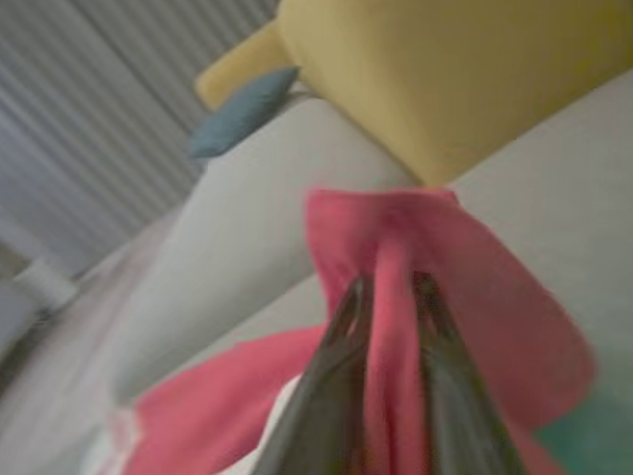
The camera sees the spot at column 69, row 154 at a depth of 360 centimetres.
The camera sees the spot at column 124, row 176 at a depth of 370 centimetres.
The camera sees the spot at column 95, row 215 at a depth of 380 centimetres.
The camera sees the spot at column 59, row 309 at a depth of 318 centimetres.
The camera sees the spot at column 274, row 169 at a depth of 87 centimetres.
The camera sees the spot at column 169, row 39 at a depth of 334 centimetres.
